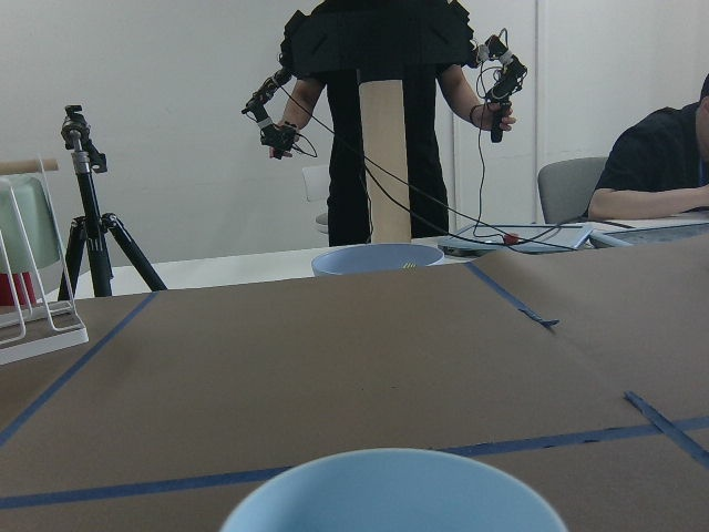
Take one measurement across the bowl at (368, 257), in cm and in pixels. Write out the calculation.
Real size: about 19.8 cm
Edges: (311, 263), (441, 251)
Apparent size = sqrt((441 - 311)^2 + (263 - 251)^2) = 131 px
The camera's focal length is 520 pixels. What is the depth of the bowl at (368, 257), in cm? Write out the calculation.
Distance = focal length * real size / apparent size = 520 * 19.8 / 131 = 78.6 cm
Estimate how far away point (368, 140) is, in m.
1.205
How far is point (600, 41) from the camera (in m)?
2.444
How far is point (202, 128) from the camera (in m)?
2.357
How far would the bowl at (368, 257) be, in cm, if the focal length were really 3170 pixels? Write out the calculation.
Distance = focal length * real size / apparent size = 3170 * 19.8 / 131 = 479.1 cm
